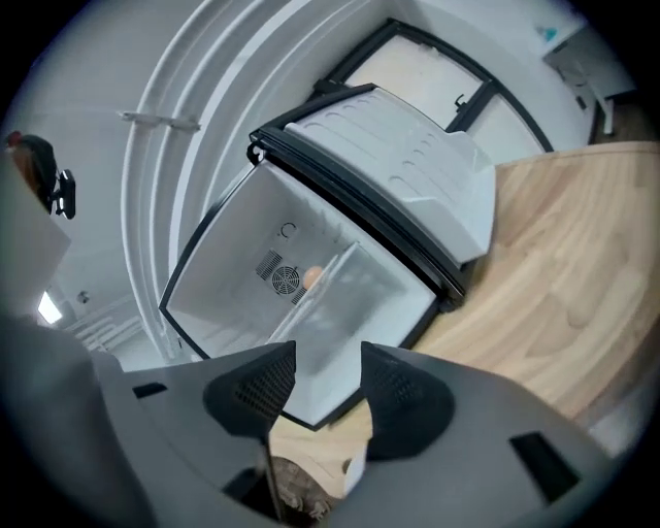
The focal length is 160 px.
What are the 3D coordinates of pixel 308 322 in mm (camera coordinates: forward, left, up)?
(457, 62, -171)

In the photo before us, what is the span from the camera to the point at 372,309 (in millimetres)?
429

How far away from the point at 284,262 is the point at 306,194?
24.9cm

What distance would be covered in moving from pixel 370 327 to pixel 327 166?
359 mm

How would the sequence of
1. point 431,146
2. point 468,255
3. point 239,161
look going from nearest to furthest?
point 468,255, point 431,146, point 239,161

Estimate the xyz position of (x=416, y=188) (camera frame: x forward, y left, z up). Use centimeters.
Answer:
(23.2, -14.9, 13.4)

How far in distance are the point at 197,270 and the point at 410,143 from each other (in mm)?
519

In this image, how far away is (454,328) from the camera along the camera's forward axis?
0.723 feet

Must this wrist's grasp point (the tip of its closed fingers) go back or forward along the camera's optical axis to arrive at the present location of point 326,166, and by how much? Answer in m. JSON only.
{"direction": "forward", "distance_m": 0.092}

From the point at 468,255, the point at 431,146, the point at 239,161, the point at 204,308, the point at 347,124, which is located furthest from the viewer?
the point at 239,161

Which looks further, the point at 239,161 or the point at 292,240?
the point at 239,161

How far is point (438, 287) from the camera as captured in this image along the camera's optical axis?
0.250 metres

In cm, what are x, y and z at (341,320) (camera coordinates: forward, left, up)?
(45.6, -3.8, -16.4)

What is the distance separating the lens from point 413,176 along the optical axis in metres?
0.236

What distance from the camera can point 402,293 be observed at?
0.340 metres

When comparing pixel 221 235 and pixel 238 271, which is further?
pixel 238 271

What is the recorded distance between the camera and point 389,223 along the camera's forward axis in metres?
0.208

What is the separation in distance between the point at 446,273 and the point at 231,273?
0.515m

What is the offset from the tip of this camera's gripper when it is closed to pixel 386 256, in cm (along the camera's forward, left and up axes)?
(15.3, -10.5, 7.0)

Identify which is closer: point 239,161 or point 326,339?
point 326,339

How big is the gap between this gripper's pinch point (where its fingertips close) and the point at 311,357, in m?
0.420

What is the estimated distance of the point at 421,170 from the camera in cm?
24.3

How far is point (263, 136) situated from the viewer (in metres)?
0.200

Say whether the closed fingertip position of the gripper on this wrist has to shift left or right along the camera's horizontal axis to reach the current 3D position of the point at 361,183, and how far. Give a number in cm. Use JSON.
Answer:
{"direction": "right", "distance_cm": 5.2}

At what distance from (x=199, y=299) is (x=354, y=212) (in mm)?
410

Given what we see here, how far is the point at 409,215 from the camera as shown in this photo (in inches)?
8.12

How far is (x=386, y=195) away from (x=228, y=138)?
3.657 ft
